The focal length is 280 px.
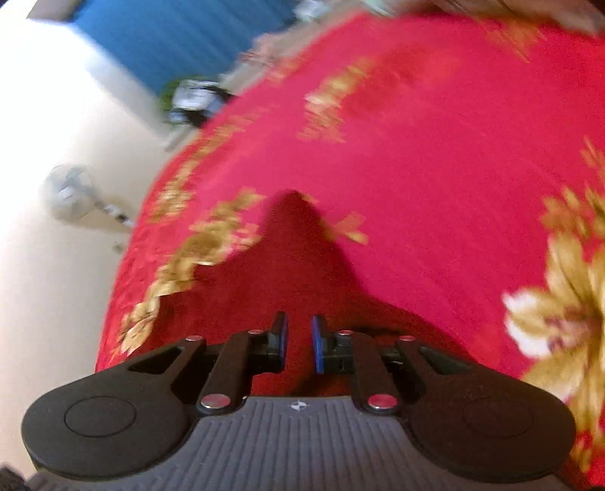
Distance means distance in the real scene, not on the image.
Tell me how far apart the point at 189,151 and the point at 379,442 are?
1394 mm

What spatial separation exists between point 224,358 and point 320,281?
0.167 m

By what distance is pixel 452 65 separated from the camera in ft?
1.169

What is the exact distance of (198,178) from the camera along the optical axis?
0.804 metres

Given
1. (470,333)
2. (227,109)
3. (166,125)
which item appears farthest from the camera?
(166,125)

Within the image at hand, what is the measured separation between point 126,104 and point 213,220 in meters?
1.915

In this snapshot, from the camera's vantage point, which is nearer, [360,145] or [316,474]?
[316,474]

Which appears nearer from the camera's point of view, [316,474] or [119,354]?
[316,474]

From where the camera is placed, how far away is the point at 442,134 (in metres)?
0.286

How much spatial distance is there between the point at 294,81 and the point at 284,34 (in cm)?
135.0

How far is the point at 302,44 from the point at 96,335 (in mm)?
2381

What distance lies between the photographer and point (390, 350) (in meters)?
0.088

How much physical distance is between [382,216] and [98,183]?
2.134m

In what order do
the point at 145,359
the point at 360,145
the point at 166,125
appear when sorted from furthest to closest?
the point at 166,125
the point at 360,145
the point at 145,359

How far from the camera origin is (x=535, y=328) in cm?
13.3

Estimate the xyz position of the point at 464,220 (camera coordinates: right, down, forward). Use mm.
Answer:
(140, -30, 214)

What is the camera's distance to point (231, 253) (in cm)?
42.3

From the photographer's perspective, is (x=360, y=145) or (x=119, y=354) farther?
(x=119, y=354)

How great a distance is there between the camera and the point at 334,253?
0.909ft

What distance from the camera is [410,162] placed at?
11.53 inches

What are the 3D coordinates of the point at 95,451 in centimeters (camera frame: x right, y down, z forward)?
(-3.9, 3.7, 3.3)

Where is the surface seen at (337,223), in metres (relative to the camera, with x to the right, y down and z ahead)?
(0.040, -0.036, 0.311)

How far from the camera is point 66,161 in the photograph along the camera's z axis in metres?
1.419
